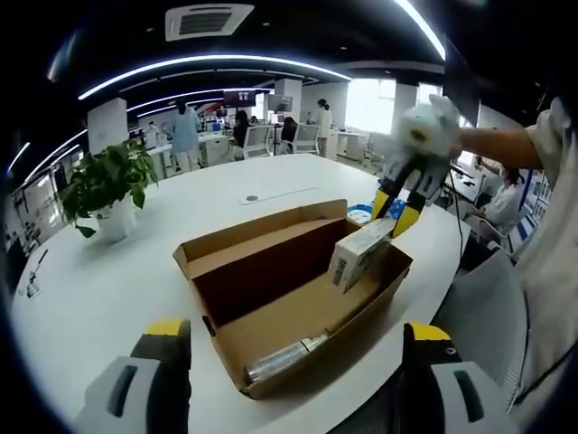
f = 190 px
1. Distance of the spot at <235, 223> from the lens (cm)? A rough figure will do.
49cm.
2. The spot at <230, 122> vs the spot at <394, 172>, which is nearer the lens?
The spot at <394, 172>.
3. Can you measure the spot at <394, 172> to the spot at <235, 223> (cm)? A rough figure will do.
40cm.
4. i need the depth for the spot at <282, 111>
I need it in cm. A rough figure will do.
319cm.
5. Find the distance between the spot at <365, 148> and the camera. I need it in cm. A rough figure will do.
415cm.
